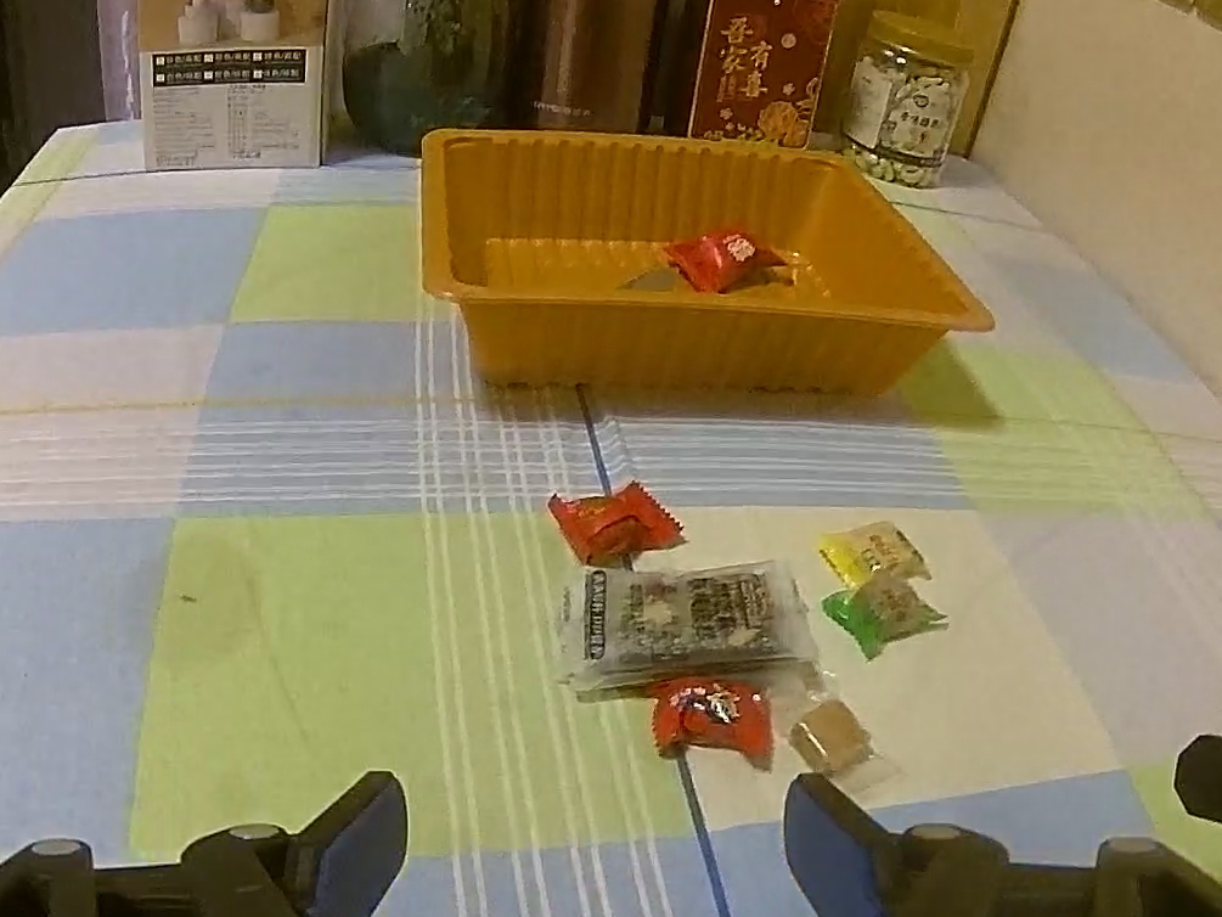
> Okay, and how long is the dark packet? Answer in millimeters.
80 millimetres.
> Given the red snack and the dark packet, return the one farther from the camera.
The red snack.
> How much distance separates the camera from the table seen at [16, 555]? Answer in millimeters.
303 millimetres.
